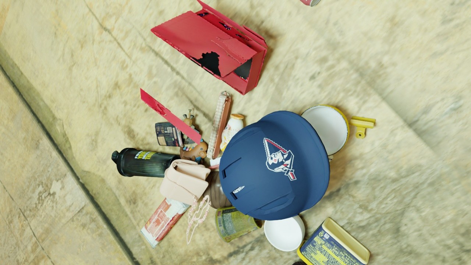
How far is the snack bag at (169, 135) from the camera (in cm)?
100.6
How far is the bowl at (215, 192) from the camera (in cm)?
98.4
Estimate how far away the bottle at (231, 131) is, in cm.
90.2
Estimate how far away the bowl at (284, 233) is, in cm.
88.2
